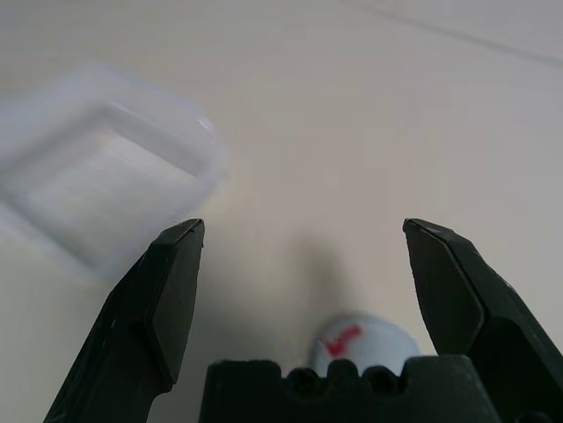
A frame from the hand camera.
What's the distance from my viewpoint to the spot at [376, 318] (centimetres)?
17.8

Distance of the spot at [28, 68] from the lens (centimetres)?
33.1

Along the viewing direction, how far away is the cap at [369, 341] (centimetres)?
17.0

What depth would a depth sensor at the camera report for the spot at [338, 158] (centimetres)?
25.3

